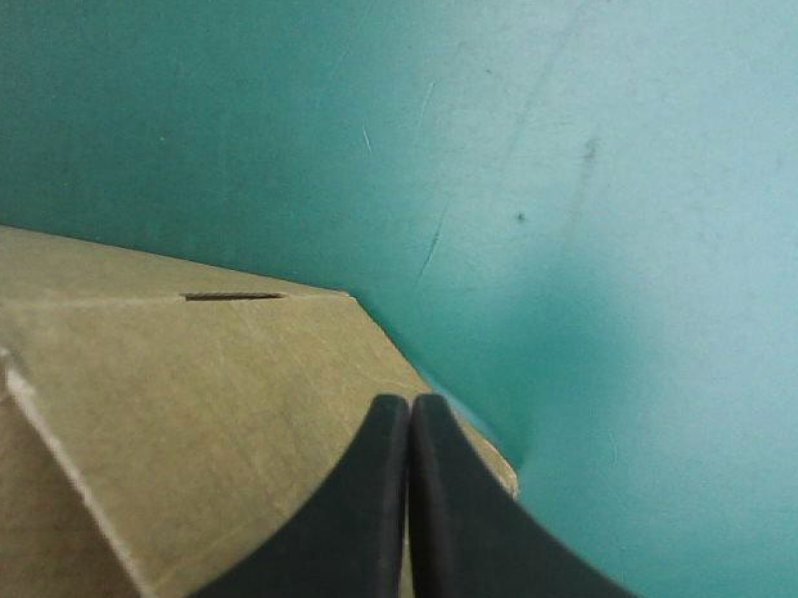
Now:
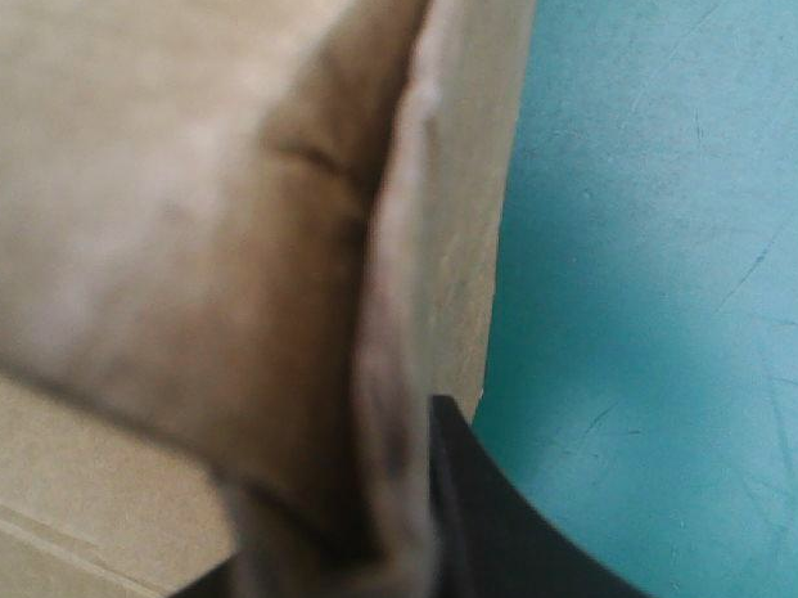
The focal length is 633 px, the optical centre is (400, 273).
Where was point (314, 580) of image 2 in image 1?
on the gripper
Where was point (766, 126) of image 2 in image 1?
[413, 135]
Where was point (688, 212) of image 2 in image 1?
[370, 219]
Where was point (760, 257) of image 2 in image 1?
[431, 247]
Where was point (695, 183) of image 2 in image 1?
[371, 193]
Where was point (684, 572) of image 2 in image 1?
hidden
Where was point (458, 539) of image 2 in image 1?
on the gripper
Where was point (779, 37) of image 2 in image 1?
[407, 58]
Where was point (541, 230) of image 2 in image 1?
[260, 258]
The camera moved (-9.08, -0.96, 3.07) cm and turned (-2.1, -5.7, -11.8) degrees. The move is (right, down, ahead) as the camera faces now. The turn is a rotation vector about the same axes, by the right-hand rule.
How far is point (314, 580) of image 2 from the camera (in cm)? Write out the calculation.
Match in image 1: it moves with the camera, so can't triangulate
Estimated depth: about 6.3 cm
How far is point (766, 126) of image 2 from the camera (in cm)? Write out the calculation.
Match in image 1: (413, 135)
Lens distortion: small
Corrected for the turn = (413, 135) rotated by (2.1, 5.7, 11.8) degrees = (507, 121)
Disparity in x = 507 - 766 = -259 px
Pixels from centre = 507 - 400 = 107 px
Depth = (focal length * move right - pixels from centre * move ahead) / disparity = (633 * (-9.08) - 107 * 3.07) / (-259) = (-5747.64 - 328.49) / (-259) = -6076.13 / (-259) = 23.5 cm
